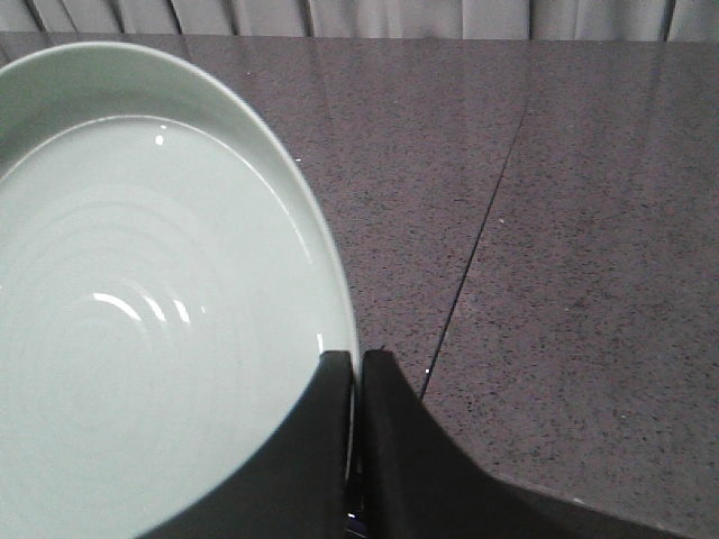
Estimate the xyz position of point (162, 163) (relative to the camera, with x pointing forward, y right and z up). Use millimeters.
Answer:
(167, -58, 26)

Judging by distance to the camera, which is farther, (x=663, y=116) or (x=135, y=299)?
(x=663, y=116)

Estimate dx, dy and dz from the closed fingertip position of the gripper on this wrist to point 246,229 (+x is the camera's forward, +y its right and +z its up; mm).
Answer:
(39, -32, 36)

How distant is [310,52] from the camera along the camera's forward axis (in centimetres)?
85.1

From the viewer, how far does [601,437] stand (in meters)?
0.321

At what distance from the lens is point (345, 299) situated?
0.474 feet

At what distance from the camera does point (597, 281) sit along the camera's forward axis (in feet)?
1.358

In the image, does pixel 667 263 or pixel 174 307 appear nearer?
pixel 174 307

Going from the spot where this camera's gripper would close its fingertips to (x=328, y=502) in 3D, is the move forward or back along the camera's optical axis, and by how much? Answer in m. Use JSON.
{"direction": "back", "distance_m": 0.056}

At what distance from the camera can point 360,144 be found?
2.009 ft

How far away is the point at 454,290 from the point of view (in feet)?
1.397

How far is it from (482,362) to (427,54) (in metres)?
0.541

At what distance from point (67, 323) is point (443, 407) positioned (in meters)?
0.243

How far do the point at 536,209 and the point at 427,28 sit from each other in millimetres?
449

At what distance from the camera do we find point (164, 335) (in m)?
0.158

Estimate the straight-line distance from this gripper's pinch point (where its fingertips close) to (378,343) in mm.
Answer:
278

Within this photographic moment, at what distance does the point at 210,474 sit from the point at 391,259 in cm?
32.4

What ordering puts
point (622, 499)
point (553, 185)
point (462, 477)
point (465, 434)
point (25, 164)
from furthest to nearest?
point (553, 185), point (465, 434), point (622, 499), point (25, 164), point (462, 477)

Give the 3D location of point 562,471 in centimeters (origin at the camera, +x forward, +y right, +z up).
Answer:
(31.0, 11.4, -12.2)

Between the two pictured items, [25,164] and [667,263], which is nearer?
[25,164]

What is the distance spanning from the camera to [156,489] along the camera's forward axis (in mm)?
151

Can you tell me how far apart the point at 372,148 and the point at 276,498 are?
21.79 inches

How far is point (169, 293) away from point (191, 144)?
4.5 centimetres

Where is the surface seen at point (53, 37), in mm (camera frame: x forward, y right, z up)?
(1103, -597, 422)

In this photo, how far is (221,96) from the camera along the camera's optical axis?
0.499ft

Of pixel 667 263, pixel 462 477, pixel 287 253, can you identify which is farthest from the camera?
pixel 667 263

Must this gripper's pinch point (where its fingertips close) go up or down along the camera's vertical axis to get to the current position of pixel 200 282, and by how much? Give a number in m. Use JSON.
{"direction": "up", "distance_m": 0.021}
